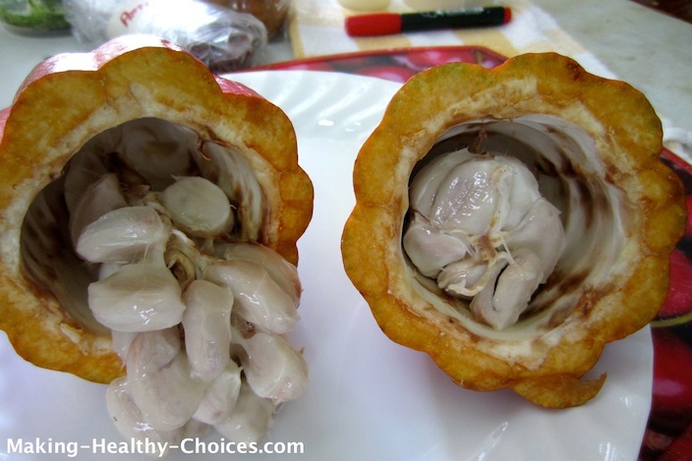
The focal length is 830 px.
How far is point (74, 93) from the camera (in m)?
0.388
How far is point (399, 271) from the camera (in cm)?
41.6
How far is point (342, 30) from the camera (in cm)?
71.4
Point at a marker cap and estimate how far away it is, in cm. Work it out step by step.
Pixel: (374, 25)
Endpoints: (346, 26), (400, 23)
Size in pixels = √((400 - 346)² + (26 - 23)²) = 54 px
True size ≈ 4.6 cm
Distance = focal length × true size / size in pixels = 830 × 4.6 / 54 = 70.7 cm
